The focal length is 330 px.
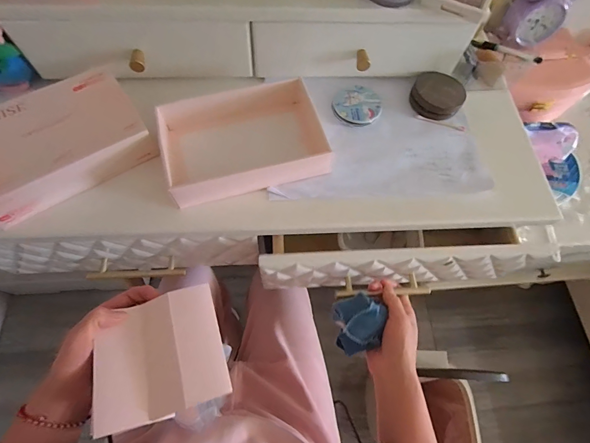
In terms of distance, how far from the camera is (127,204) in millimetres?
452

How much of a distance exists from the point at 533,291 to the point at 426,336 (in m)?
0.402

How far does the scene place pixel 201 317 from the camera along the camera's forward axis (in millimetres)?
354

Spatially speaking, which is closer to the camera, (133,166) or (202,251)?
(133,166)

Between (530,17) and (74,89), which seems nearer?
(74,89)

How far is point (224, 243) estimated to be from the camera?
0.448 m

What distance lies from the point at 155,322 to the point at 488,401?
1.173 meters

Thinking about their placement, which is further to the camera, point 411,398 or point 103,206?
point 103,206

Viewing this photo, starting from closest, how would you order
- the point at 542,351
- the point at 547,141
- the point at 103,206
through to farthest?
the point at 103,206 < the point at 547,141 < the point at 542,351

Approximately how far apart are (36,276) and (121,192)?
2.832 feet

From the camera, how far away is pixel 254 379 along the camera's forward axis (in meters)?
0.527

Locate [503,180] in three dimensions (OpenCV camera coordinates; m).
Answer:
(0.278, -0.054, 0.439)

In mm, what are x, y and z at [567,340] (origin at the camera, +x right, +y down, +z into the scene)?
(868, 379, 1047)

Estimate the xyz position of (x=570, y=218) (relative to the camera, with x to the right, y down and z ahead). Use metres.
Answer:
(0.493, -0.006, 0.590)

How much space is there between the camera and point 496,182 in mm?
436

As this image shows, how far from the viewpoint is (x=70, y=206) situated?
0.417 m

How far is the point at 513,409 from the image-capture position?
1.057 meters

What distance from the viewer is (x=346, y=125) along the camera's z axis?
459mm

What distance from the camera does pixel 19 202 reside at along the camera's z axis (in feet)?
1.210

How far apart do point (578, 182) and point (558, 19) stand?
0.287 metres

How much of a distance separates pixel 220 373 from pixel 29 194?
29.4 centimetres

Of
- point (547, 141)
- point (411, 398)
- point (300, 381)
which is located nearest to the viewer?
point (411, 398)

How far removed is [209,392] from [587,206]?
69.6 centimetres
